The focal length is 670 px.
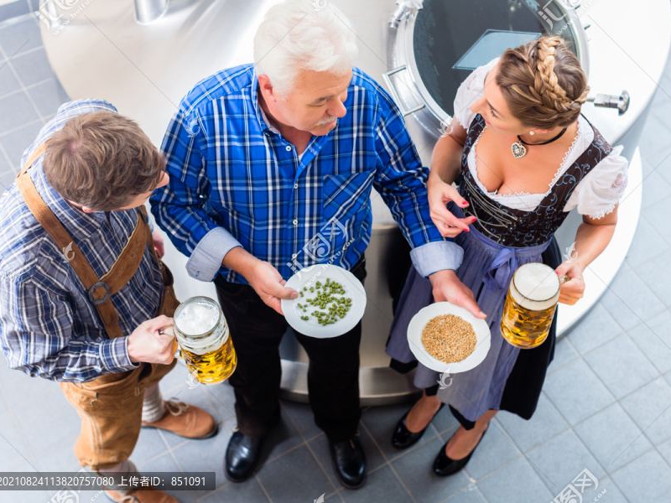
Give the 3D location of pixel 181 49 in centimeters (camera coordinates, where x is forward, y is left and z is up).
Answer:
(226, 52, 68)

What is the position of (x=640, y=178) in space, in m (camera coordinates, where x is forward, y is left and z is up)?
(2.93, -1.31, 0.31)

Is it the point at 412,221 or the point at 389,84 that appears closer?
the point at 412,221

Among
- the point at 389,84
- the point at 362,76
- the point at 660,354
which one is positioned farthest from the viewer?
the point at 660,354

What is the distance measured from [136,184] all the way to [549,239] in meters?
1.04

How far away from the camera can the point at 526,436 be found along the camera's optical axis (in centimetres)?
241

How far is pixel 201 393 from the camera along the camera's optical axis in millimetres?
2482

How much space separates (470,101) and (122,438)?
53.1 inches

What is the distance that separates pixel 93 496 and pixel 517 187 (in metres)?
1.72

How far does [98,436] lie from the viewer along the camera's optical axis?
6.22 ft

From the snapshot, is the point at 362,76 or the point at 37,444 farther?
the point at 37,444

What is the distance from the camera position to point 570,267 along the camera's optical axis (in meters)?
1.59

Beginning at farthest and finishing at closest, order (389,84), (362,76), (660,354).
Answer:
(660,354) > (389,84) > (362,76)

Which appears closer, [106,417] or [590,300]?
[106,417]

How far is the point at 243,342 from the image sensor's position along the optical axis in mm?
1933

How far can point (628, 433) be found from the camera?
7.92 ft

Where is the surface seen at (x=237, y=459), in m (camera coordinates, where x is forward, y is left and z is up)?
(2.27, 0.33, -0.71)

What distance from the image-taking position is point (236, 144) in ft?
5.01

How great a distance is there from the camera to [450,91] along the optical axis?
85.9 inches

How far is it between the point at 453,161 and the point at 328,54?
22.2 inches

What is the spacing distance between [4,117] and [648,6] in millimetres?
2752

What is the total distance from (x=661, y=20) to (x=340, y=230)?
5.13 ft

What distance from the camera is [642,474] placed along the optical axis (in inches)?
92.0
